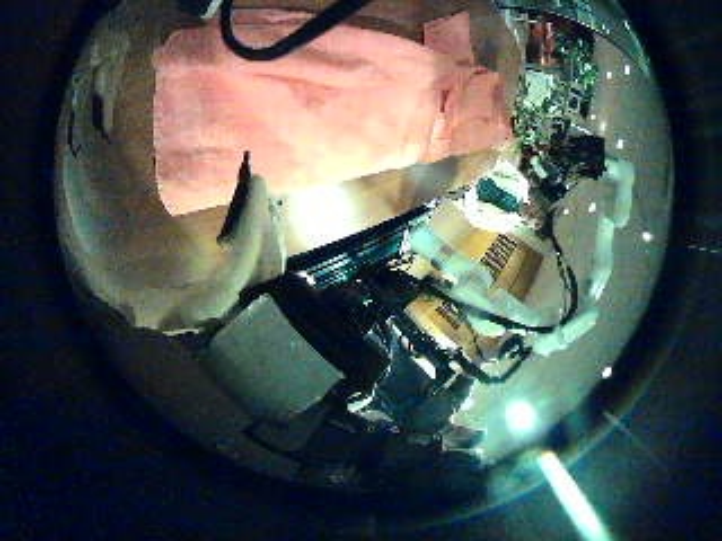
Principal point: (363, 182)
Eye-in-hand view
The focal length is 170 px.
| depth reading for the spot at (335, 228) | 11.2 in. |
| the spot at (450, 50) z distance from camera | 9.3 in. |
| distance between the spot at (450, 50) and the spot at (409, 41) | 6.0 in. |
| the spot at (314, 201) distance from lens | 9.3 in. |
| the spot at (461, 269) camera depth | 17.3 in. |
